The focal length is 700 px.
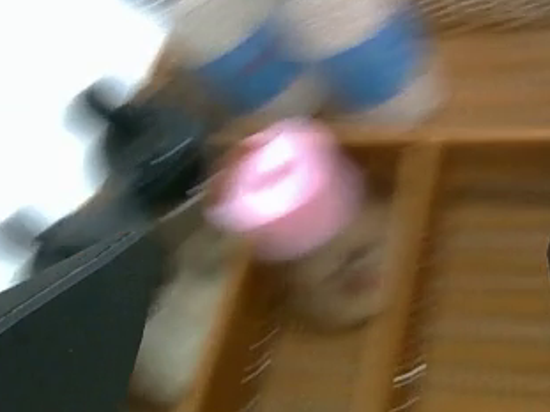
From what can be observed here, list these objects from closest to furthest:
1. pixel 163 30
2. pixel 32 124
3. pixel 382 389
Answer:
pixel 382 389
pixel 163 30
pixel 32 124

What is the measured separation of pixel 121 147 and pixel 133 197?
0.076 ft

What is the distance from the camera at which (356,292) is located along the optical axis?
366mm

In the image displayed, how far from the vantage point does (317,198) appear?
29.3cm

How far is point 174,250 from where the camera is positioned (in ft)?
1.18

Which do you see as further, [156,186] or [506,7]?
[506,7]

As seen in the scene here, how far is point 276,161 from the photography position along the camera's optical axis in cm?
29.3

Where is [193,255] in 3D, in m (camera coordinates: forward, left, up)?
(0.369, 0.040, -0.025)

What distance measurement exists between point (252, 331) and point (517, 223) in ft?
0.48

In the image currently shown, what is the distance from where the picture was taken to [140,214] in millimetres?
335

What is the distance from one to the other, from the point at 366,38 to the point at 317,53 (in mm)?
26

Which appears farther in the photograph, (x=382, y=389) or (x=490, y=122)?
(x=490, y=122)

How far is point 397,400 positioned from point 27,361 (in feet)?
0.80

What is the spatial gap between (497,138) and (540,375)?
0.363ft

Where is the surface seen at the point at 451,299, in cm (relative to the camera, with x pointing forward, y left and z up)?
(34.5, -8.9, -4.7)

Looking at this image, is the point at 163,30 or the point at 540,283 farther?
the point at 163,30

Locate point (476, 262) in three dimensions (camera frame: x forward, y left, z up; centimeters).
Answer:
(34.7, -10.3, -2.9)

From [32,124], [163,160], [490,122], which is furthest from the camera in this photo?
[32,124]

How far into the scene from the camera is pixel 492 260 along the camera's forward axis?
0.34 meters

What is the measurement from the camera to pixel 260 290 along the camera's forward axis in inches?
14.78

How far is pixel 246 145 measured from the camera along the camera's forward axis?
1.006 ft

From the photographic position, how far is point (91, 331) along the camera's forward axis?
0.12 meters

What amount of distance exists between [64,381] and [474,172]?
0.27 m
